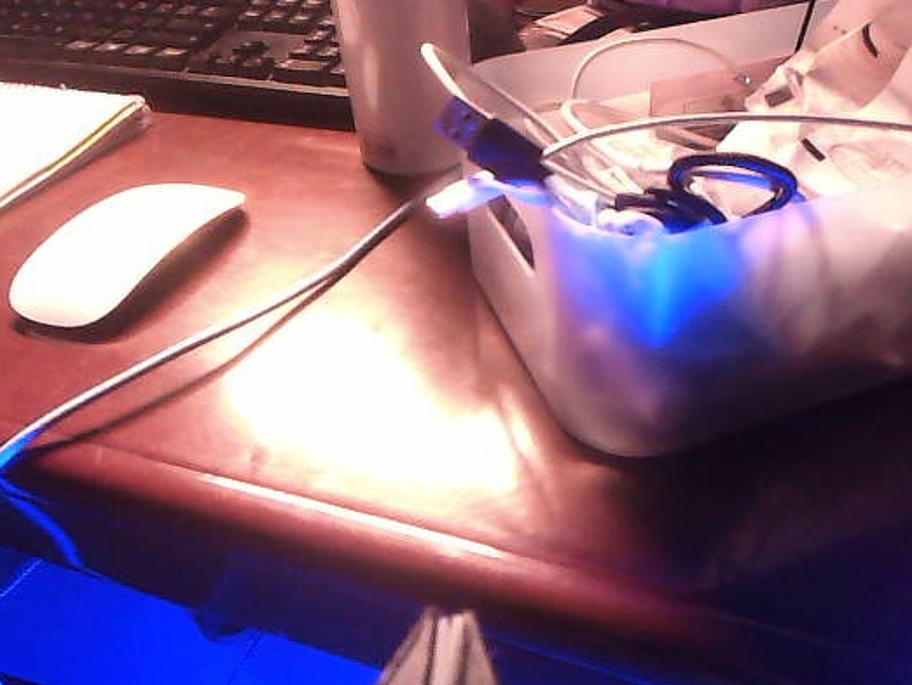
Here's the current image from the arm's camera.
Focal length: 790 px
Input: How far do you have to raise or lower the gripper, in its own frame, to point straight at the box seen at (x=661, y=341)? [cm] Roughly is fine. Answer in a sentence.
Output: In the gripper's own frame, the vertical correction needed to align with the box seen at (x=661, y=341) is 4 cm down.
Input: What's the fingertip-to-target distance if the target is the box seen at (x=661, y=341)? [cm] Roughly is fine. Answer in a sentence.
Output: The box seen at (x=661, y=341) is located 15 cm from the end effector's fingertips.
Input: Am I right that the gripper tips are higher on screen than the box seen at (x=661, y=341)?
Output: No.
